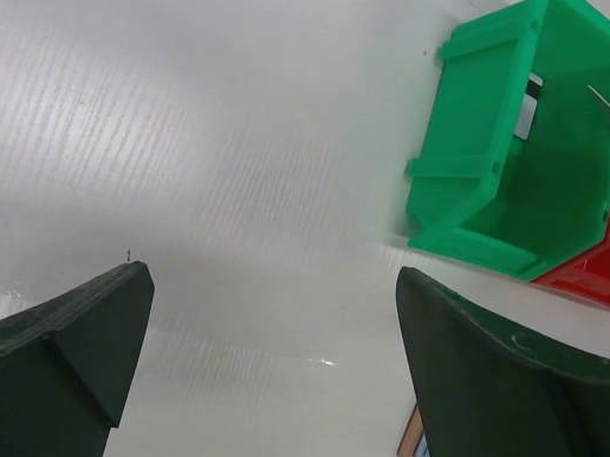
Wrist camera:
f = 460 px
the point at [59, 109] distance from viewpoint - 24 cm.
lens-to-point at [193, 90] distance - 27 cm.
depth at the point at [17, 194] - 23 cm.
